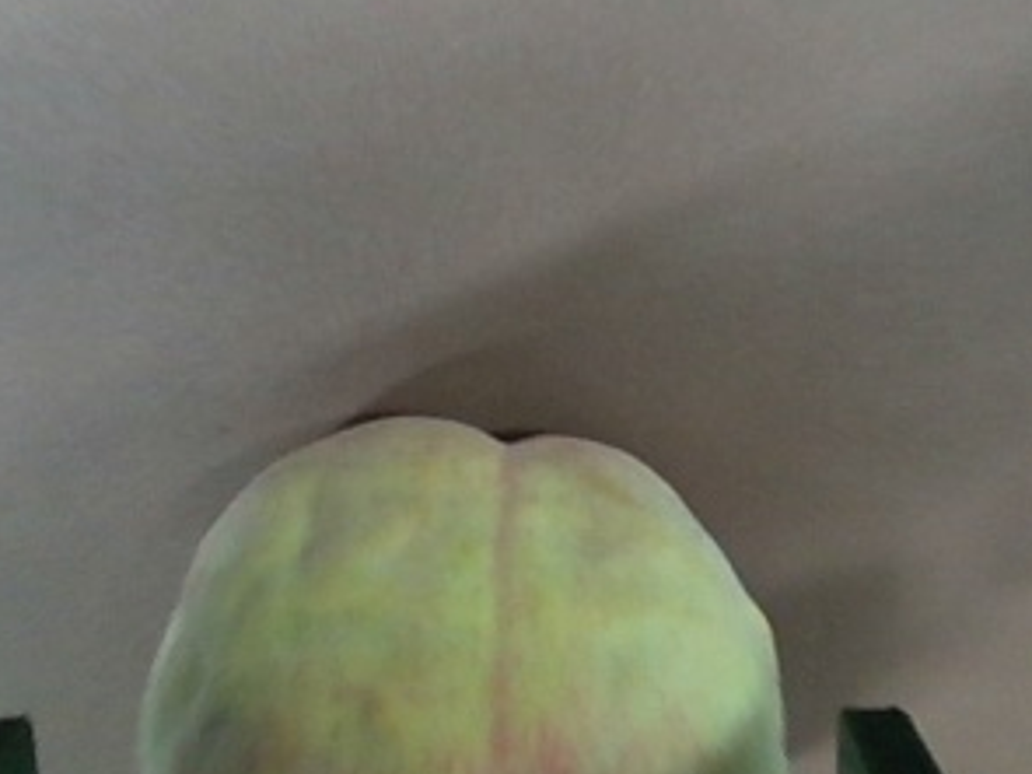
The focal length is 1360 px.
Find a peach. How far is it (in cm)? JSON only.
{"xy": [463, 726], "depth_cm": 12.9}
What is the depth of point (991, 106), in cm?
16.3
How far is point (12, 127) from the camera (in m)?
0.167
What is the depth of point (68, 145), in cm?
16.7
